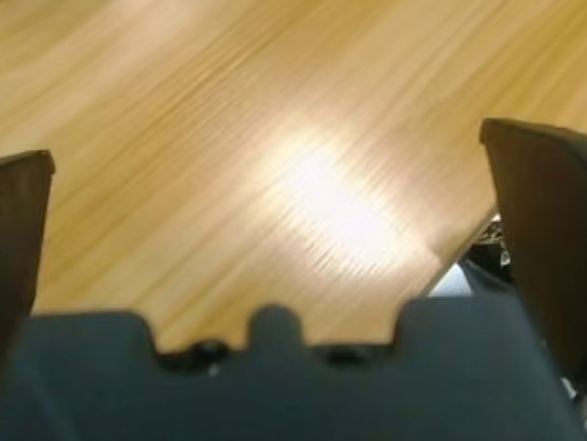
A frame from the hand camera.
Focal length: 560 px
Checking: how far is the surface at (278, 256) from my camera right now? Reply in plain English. It's about 12.6 inches away.
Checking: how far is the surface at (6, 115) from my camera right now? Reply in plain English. It's about 11.2 inches away.
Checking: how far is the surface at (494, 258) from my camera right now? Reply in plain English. It's about 13.1 inches away.
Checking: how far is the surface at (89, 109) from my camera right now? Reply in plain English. It's about 11.7 inches away.
